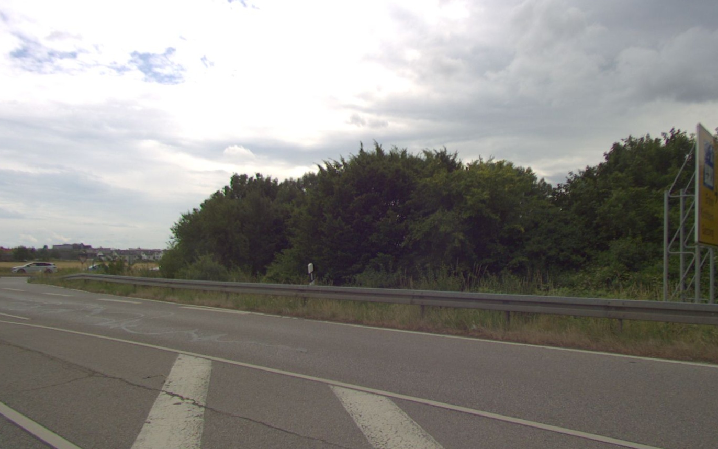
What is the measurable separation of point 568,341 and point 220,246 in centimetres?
2498

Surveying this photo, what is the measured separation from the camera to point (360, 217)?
21831mm

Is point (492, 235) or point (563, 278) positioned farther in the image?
point (492, 235)

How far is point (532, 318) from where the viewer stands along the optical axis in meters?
10.1

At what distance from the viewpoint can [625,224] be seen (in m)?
17.3

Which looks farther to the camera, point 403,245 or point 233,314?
point 403,245

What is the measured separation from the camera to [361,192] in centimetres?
2304

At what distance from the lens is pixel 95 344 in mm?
9077

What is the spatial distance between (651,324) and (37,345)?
10438 mm

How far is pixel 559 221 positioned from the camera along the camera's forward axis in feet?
65.7

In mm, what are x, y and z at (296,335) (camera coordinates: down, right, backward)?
(2052, -1188, -9819)

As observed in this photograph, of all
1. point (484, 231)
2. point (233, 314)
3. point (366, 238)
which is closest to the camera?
point (233, 314)

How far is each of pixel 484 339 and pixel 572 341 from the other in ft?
5.04

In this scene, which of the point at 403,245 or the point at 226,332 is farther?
the point at 403,245

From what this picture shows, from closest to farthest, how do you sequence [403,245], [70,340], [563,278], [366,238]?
[70,340] < [563,278] < [366,238] < [403,245]

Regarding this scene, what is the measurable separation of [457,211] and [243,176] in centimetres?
3060

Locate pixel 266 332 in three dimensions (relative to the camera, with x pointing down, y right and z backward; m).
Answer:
(2.09, -1.84, -10.30)

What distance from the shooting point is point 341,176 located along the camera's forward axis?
2339cm

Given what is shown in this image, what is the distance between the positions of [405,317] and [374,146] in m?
15.9

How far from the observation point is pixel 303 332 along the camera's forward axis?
1037 cm

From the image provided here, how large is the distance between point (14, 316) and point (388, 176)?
1436 centimetres

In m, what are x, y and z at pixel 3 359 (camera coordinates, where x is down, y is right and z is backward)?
(1.97, -5.31, -7.76)

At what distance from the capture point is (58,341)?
939 cm
